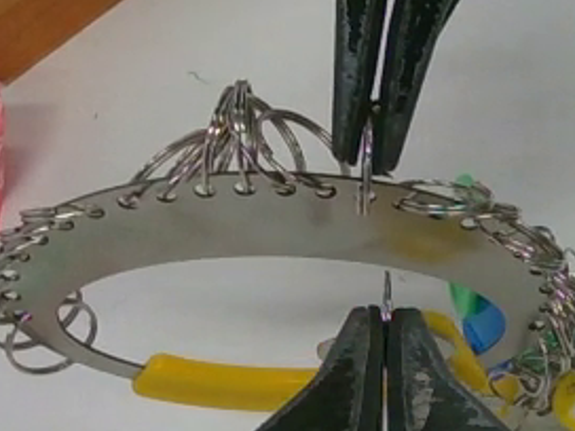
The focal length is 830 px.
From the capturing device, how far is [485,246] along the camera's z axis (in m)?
0.167

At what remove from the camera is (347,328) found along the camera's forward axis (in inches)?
5.15

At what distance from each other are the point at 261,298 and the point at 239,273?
0.017 meters

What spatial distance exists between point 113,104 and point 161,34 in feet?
0.157

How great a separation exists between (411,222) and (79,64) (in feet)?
1.130

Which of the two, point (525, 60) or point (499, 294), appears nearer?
point (499, 294)

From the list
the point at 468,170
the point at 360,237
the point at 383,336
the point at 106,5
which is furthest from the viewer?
the point at 106,5

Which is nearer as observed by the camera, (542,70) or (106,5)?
(542,70)

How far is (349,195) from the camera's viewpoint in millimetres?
161

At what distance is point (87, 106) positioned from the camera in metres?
0.442

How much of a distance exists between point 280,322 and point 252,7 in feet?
0.619

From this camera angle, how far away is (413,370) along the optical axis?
10.8 cm

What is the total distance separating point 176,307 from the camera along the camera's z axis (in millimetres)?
343

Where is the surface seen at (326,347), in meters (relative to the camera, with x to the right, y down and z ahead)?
(0.015, 0.047, 0.297)

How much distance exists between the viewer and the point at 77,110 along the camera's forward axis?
445 mm

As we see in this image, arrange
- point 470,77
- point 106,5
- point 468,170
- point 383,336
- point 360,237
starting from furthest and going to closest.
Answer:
point 106,5 → point 470,77 → point 468,170 → point 360,237 → point 383,336

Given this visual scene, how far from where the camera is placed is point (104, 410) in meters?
0.330

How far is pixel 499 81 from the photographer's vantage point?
1.102 ft

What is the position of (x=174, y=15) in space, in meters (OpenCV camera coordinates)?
(-0.060, -0.108, 0.457)

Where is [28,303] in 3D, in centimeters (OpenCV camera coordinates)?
(-5.5, 1.9, 18.7)

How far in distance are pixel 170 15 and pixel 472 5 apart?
17.3 centimetres

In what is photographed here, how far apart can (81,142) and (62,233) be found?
26.4 centimetres

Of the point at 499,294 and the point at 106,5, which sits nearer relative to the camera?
the point at 499,294
